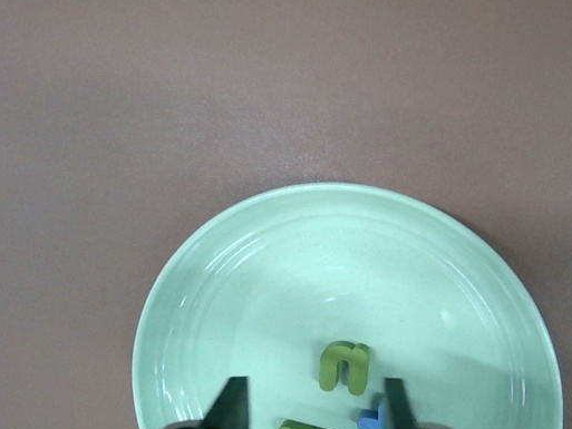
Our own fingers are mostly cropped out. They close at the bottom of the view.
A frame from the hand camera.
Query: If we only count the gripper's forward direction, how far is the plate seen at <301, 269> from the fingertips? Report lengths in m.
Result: It's 0.055m.
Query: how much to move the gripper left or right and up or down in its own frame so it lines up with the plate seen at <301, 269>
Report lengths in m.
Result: Go 0.010m left and 0.049m up.
